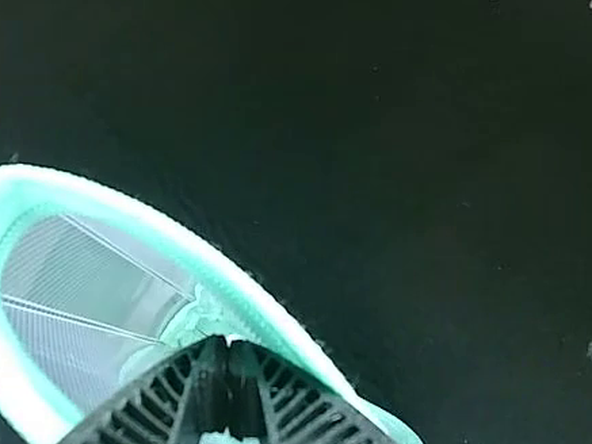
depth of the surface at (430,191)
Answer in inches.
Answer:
Roughly 15.0 inches.
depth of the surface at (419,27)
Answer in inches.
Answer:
Roughly 17.8 inches.
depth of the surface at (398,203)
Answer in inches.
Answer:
Roughly 14.9 inches.
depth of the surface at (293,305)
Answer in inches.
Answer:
Roughly 13.8 inches.
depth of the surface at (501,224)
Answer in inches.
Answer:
Roughly 14.3 inches.
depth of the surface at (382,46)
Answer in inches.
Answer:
Roughly 17.6 inches.
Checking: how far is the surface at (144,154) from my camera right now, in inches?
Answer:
Roughly 16.5 inches.
